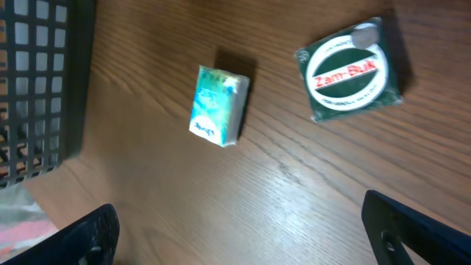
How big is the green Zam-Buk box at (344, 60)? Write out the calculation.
Physical size ≈ 6.1 cm
Edge pixels: (337, 33), (358, 111)
Apparent size = √((358 − 337)² + (111 − 33)²) = 81 px
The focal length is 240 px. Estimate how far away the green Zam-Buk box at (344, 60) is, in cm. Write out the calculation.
Depth = focal length × physical size ÷ apparent size = 240 × 6.1 ÷ 81 = 18.1 cm
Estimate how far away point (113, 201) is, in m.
0.44
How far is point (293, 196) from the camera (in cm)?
24.3
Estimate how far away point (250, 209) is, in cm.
27.4
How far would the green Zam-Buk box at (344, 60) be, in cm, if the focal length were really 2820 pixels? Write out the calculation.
Depth = focal length × physical size ÷ apparent size = 2820 × 6.1 ÷ 81 = 212.4 cm
